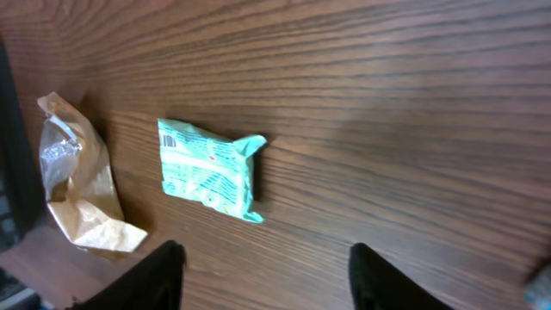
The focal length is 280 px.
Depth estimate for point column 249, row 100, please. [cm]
About 23.0 cm.
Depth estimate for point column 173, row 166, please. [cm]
About 25.8 cm.
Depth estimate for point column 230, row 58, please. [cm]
About 22.9 cm.
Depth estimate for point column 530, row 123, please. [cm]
About 15.1 cm.
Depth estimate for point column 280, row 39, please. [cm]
About 20.6 cm.
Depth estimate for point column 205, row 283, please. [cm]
About 31.5 cm.
